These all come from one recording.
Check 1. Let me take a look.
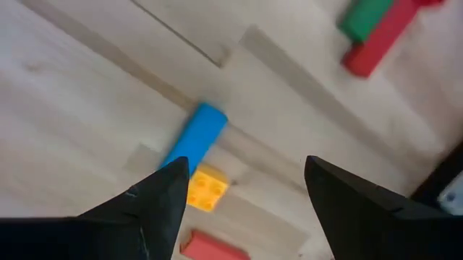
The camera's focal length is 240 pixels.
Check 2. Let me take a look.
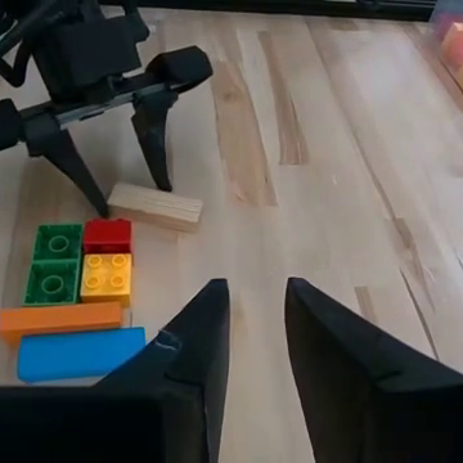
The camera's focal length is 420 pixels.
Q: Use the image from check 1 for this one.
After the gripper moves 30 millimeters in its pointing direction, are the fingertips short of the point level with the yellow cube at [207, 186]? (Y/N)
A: Y
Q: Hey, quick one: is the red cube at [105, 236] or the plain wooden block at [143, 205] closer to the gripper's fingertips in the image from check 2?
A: the red cube
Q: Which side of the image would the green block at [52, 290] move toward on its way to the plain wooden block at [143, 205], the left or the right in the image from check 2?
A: right
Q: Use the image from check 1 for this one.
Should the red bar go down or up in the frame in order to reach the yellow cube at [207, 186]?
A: down
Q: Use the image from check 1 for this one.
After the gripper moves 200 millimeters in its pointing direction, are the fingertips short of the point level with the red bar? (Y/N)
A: N
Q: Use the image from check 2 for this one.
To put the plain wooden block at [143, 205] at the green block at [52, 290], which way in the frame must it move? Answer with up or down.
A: down
